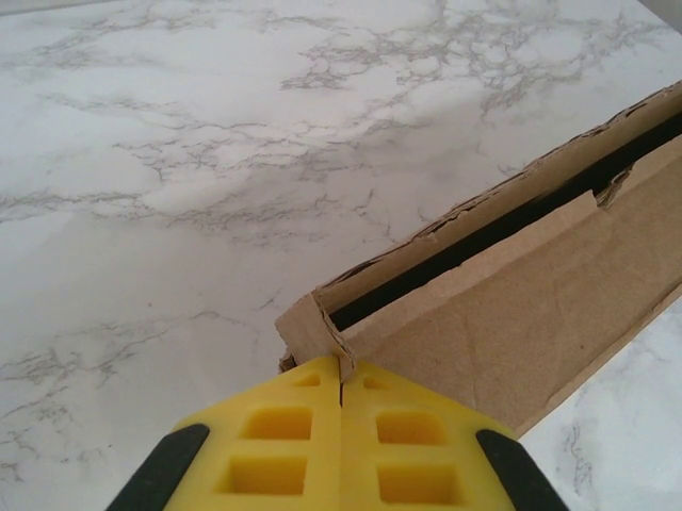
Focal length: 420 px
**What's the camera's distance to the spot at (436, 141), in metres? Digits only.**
0.386

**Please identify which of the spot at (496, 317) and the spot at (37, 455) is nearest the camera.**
spot at (496, 317)

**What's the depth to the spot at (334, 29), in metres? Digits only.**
0.444

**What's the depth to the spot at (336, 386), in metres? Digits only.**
0.077

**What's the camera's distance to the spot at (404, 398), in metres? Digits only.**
0.073

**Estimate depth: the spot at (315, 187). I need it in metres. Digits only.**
0.339

